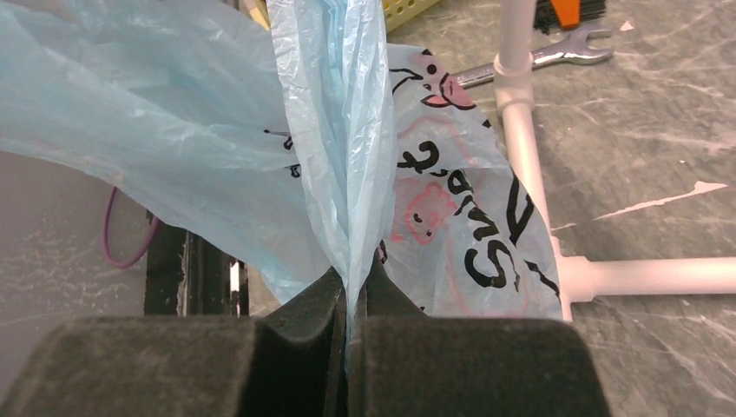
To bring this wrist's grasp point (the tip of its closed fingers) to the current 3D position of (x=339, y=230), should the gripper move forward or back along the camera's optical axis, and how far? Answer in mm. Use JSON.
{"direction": "back", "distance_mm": 47}

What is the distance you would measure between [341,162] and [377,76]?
2.6 centimetres

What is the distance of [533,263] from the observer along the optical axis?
0.712ft

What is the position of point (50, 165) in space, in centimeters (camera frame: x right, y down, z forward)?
(-47.8, -6.1, 54.9)

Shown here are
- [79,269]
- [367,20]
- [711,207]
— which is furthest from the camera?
[79,269]

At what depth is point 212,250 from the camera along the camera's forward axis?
41.3cm

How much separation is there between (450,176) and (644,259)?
19.2 cm

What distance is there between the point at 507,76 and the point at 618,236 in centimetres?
16.5

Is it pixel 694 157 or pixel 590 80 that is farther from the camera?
pixel 590 80

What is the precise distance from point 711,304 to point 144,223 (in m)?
0.56

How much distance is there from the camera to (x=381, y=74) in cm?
10.5

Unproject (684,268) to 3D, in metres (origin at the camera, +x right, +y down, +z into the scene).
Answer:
(0.220, 0.044, 0.265)

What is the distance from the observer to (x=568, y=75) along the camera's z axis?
370mm

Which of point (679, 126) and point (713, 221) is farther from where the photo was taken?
point (679, 126)

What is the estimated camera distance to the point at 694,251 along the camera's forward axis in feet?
0.94

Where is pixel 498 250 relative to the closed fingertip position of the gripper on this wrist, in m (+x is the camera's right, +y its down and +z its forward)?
(0.072, 0.005, 0.053)

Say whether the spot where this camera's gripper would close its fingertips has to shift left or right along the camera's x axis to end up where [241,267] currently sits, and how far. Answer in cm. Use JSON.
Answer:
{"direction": "left", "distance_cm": 13.5}

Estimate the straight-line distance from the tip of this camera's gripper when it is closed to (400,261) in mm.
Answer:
74

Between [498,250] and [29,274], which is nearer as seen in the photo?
[498,250]

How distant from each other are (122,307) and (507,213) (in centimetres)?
42.4

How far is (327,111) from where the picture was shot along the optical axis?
0.11 m

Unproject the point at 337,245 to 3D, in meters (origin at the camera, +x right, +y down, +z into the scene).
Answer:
(-0.010, 0.010, 0.101)

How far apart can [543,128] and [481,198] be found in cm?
18.3

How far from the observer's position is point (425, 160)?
8.87 inches

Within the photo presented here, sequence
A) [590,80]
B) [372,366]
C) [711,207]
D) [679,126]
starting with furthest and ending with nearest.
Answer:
[590,80], [679,126], [711,207], [372,366]

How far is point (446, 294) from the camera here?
0.646ft

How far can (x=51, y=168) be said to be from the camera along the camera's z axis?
547mm
